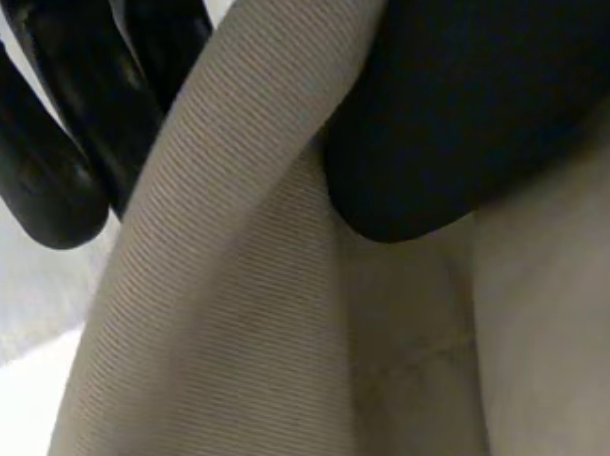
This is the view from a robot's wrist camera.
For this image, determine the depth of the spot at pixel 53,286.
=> Approximately 23.3 inches
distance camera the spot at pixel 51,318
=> Approximately 23.5 inches
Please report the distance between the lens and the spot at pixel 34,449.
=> Approximately 17.9 inches
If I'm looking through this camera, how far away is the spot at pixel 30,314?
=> Approximately 23.1 inches
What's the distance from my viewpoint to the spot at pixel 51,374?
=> Approximately 21.4 inches
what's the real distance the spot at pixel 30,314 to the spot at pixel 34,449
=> Approximately 6.3 inches
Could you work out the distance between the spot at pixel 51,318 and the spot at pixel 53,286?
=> Approximately 1.1 inches
